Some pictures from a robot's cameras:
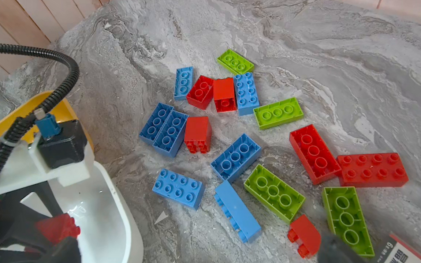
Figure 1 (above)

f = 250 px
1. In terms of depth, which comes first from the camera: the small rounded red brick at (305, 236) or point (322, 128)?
The small rounded red brick at (305, 236).
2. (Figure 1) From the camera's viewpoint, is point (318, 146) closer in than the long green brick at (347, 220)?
No.
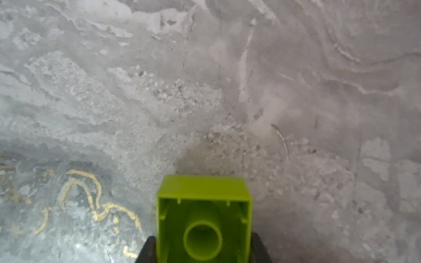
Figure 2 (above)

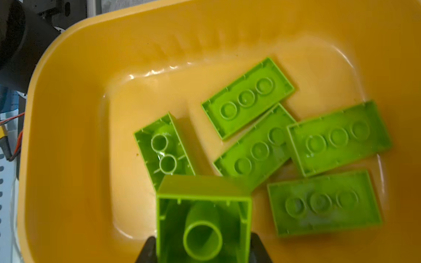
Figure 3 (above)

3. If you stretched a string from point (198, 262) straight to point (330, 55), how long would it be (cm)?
17.4 centimetres.
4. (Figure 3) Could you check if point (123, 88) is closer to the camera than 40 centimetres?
Yes.
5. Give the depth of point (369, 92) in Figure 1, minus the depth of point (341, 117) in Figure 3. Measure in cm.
19.7 centimetres.
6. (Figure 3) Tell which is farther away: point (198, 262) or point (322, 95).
Point (322, 95).
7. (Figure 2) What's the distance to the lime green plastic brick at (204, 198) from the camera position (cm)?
8.2 centimetres.
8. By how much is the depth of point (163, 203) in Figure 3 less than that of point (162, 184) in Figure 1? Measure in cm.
25.5 centimetres.
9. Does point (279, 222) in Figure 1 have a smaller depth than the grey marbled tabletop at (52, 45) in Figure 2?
No.
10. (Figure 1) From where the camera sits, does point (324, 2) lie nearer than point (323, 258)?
No.
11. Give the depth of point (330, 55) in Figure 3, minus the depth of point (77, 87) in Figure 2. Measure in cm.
9.3 centimetres.
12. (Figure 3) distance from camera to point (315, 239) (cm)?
17.1 centimetres.
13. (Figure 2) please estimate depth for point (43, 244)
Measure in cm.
11.1 centimetres.
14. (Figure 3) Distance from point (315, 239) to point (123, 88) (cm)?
18.4 centimetres.
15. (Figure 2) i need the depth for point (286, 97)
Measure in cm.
10.1 centimetres.
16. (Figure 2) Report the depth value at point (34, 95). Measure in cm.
10.0 centimetres.
